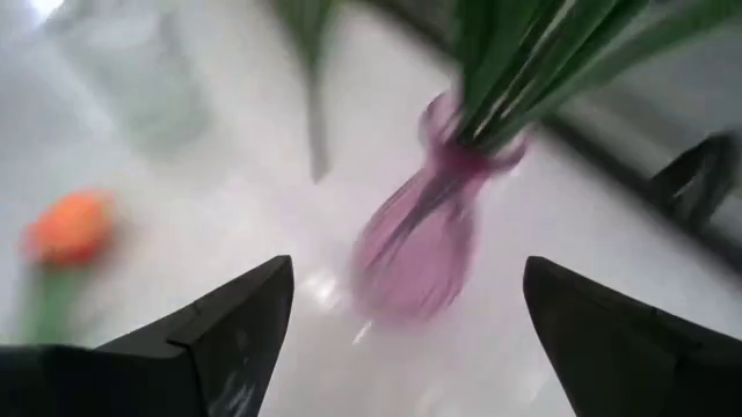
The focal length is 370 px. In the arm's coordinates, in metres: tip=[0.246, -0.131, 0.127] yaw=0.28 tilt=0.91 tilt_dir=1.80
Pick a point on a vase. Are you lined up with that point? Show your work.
Vase: at (413, 250)
Where the gripper would land if lowered vertically: (378, 357)
Error right in the image ≈ 0.023 m
Error up in the image ≈ 0.070 m
Image right, in the arm's axes = (cos(yaw), sin(yaw)) = (cos(0.28), sin(0.28)) = (0.961, 0.276)
Image up, in the arm's axes = (-sin(yaw), cos(yaw)) = (-0.276, 0.961)
Move = error right × image right + error up × image up = 0.023 × (0.961, 0.276) + 0.070 × (-0.276, 0.961) = (0.003, 0.074) m
Target = tip + move = (0.246, -0.131) + (0.003, 0.074) = (0.249, -0.057) m
Distance to move = √(0.003² + 0.074²) = 0.074 m
Lined up (within 0.02 m)? 0.074 ≥ 0.02, so no
